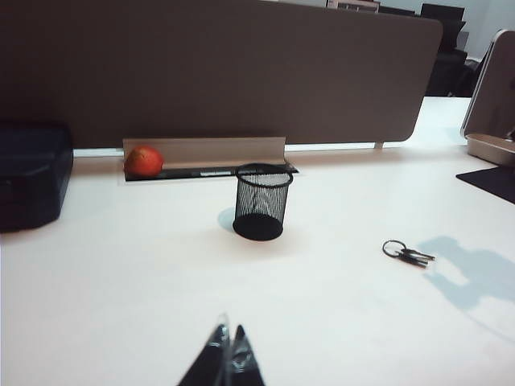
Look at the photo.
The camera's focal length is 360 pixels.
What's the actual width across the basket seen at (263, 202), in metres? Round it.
0.08

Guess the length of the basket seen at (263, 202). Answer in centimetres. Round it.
12

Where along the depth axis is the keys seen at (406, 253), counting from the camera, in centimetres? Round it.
57

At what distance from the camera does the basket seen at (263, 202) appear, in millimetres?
547

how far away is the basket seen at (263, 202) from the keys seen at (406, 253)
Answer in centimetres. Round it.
24

